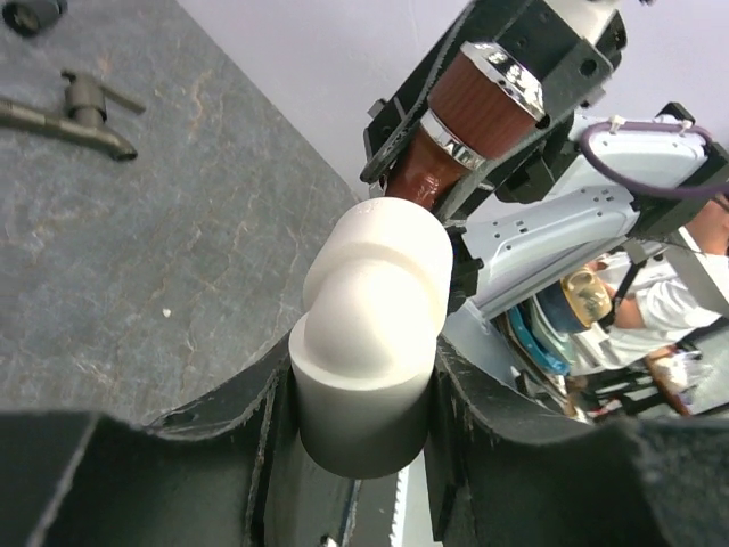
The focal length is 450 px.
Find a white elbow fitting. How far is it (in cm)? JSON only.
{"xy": [362, 339], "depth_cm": 9.3}
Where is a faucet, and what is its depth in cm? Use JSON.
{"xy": [82, 128], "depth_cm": 36.1}
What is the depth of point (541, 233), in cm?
49.1
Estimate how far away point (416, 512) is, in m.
0.43
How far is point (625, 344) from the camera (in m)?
1.42
